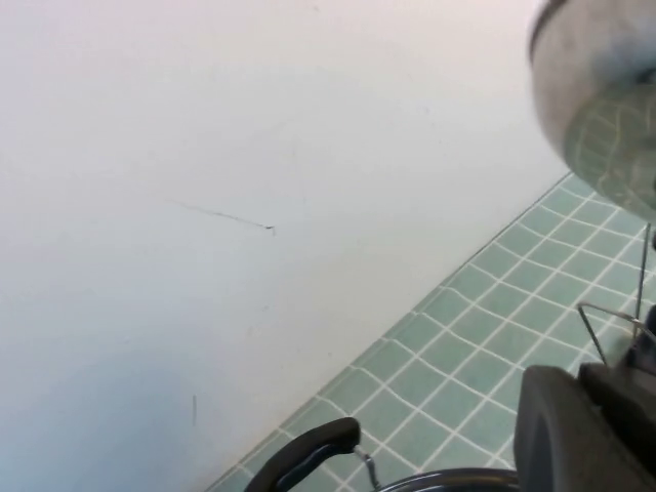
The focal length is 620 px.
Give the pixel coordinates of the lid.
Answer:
(606, 92)

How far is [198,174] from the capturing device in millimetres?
434

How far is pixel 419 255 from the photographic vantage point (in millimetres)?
678

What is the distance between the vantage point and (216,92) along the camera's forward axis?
0.42 metres

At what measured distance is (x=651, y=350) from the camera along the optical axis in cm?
59.8

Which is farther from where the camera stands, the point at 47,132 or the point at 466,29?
the point at 466,29

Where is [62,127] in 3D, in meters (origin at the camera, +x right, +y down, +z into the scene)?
(-0.151, -0.073, 0.358)

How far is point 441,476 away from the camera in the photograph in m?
0.37

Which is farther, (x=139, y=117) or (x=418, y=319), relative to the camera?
(x=418, y=319)

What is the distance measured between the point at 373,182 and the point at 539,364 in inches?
10.15

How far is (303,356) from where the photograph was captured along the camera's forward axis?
23.28 inches

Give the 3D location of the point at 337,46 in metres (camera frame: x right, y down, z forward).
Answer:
(0.011, -0.163, 0.488)

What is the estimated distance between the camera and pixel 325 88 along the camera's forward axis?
49.3cm

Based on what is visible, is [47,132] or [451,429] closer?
[47,132]

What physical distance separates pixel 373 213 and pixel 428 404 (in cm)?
19.8

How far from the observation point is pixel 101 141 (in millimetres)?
377

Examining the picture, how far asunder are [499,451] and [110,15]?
46.5 centimetres

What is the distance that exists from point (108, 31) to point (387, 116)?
0.27 metres
